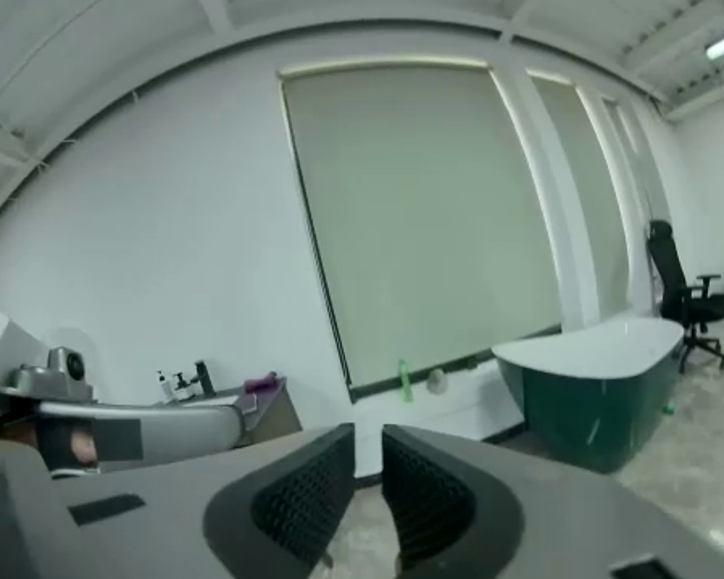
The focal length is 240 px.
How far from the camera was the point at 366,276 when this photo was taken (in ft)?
4.48

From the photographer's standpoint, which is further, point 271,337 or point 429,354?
point 429,354

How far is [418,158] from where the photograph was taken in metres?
1.41

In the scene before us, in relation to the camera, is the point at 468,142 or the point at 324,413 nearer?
the point at 324,413

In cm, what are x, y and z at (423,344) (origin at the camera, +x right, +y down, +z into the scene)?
(36.0, 31.8, 137.4)

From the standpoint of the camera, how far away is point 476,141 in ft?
4.76

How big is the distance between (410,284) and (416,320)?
209 mm

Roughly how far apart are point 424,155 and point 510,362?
50.14 inches

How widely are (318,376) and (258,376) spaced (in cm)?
31.2

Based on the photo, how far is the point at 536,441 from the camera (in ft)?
3.64

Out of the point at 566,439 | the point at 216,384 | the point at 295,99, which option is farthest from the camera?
the point at 295,99

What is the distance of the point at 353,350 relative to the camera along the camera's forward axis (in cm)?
134.5

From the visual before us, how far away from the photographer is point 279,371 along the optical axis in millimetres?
1158

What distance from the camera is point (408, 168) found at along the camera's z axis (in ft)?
4.61

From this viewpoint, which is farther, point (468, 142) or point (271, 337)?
point (468, 142)

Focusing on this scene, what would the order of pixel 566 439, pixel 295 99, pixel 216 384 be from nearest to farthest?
pixel 566 439
pixel 216 384
pixel 295 99

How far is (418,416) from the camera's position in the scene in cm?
117.7

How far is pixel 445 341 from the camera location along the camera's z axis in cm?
138.5

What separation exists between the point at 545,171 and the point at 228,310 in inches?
85.23

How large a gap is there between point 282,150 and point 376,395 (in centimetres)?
148.9

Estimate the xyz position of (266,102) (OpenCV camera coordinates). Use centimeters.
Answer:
(-54.9, -109.8, 120.4)

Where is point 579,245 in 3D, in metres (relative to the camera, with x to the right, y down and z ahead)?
(1.465, -0.329, 1.321)

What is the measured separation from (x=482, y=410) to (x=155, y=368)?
1.89 meters
